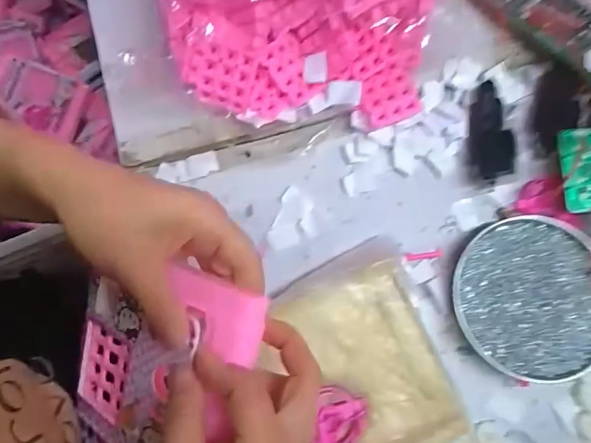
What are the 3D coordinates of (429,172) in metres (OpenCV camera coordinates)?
(0.128, -0.047, 0.411)

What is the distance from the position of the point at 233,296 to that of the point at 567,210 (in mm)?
306

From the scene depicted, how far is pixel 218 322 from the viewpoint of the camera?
0.800 ft

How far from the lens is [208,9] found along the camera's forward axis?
1.202ft

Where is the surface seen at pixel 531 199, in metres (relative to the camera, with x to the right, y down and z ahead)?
(0.216, -0.020, 0.394)

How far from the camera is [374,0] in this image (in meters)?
0.341

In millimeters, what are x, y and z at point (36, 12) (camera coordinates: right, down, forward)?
(-576, -464, 952)

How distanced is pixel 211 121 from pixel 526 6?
0.328 metres

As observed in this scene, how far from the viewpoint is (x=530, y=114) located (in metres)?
0.423

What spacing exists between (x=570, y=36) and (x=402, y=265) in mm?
272

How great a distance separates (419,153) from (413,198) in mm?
44

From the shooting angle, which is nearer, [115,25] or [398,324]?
[398,324]

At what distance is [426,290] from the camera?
1.259 ft

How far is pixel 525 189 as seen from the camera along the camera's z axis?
405 millimetres

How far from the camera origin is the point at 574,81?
0.402 meters

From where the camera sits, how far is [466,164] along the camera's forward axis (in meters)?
0.413

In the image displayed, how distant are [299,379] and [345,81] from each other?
0.264 metres

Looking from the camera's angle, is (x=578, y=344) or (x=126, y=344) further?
(x=578, y=344)

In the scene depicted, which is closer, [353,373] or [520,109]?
[353,373]

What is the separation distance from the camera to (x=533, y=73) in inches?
17.08

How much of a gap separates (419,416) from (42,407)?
0.867 feet

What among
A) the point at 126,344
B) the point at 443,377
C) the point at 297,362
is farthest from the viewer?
the point at 443,377

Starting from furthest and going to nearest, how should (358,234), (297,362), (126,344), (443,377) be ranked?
1. (358,234)
2. (443,377)
3. (126,344)
4. (297,362)
